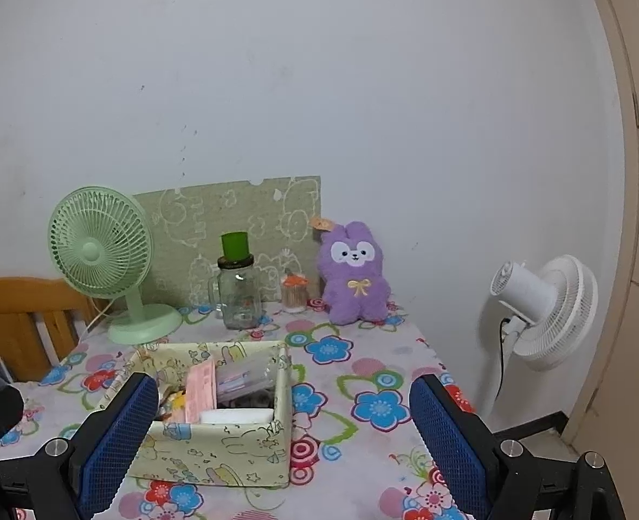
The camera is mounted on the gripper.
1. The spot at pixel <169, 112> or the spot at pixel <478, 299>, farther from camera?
spot at pixel <478, 299>
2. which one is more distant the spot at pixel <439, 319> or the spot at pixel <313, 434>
spot at pixel <439, 319>
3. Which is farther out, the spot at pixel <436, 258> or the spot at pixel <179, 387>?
spot at pixel <436, 258>
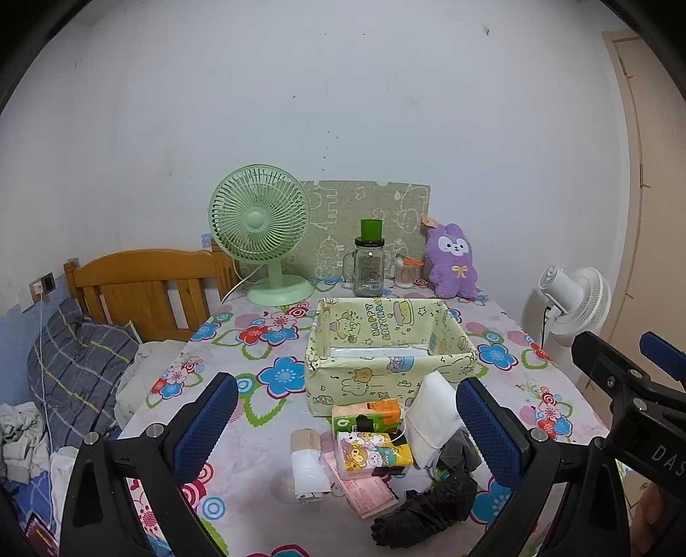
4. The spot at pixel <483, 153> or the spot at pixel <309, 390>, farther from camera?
spot at pixel <483, 153>
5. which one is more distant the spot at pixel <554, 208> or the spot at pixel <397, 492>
spot at pixel <554, 208>
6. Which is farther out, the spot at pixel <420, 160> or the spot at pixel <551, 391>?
spot at pixel <420, 160>
